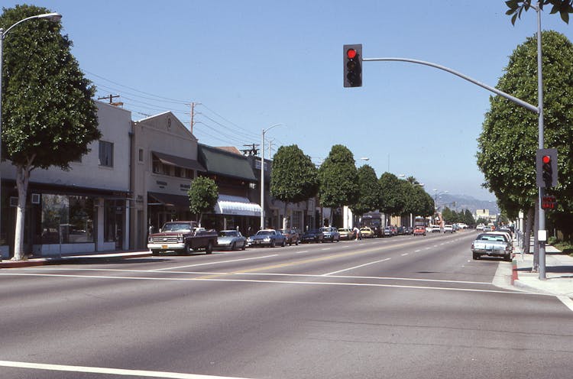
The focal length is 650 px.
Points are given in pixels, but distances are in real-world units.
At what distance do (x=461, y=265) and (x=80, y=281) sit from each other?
56.7 ft

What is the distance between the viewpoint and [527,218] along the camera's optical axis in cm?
3909

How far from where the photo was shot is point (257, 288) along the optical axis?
16.8 metres

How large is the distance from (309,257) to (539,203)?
52.2 feet

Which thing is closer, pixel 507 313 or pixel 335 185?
pixel 507 313

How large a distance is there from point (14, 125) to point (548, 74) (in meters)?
20.2

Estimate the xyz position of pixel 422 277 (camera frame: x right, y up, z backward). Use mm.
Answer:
(4462, -2904, -21516)

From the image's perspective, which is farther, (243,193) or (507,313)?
(243,193)

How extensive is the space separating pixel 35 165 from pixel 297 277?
13542mm

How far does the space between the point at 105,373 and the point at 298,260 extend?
23.3 m

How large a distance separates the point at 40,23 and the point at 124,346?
22.0m

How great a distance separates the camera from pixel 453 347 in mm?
8961

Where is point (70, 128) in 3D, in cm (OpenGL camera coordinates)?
(-879, 247, -2662)

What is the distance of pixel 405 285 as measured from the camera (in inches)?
728

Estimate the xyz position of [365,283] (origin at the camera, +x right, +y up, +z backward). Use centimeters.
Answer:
(227, -270, -1873)

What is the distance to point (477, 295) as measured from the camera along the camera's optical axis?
16.2 meters

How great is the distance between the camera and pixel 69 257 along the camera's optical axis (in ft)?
108

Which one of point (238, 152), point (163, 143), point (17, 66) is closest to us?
point (17, 66)

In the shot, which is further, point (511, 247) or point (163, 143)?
point (163, 143)

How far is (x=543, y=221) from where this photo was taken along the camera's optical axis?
1973 cm

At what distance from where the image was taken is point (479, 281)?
68.0 feet

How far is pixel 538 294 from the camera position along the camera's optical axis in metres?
16.8

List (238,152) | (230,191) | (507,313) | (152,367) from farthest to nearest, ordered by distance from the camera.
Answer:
(238,152)
(230,191)
(507,313)
(152,367)
